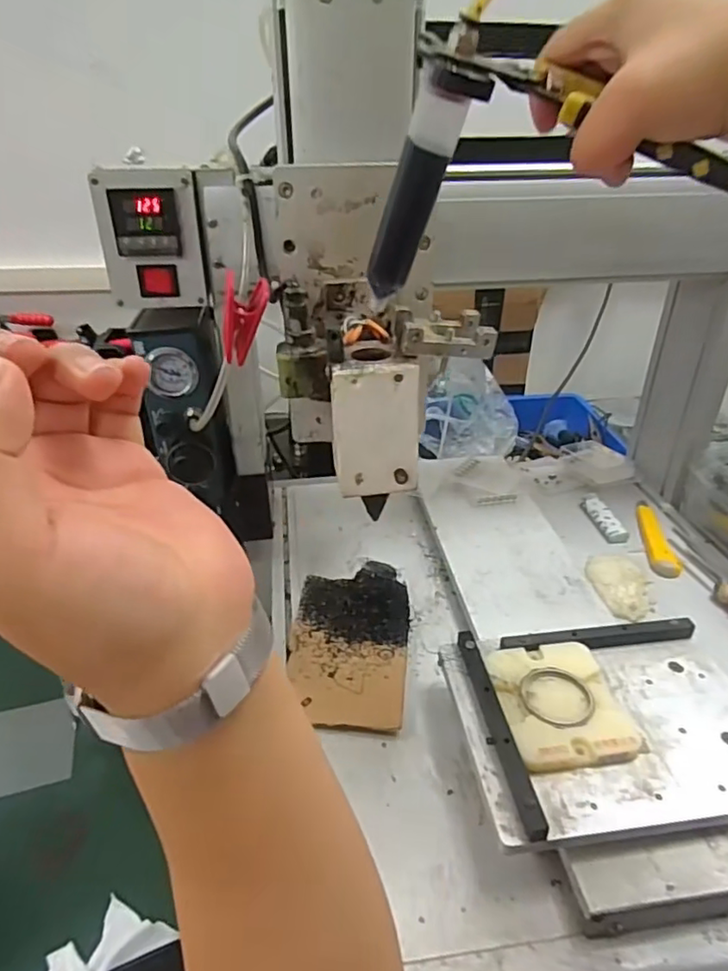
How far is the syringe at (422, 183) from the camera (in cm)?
31.5
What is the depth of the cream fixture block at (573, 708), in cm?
39.7
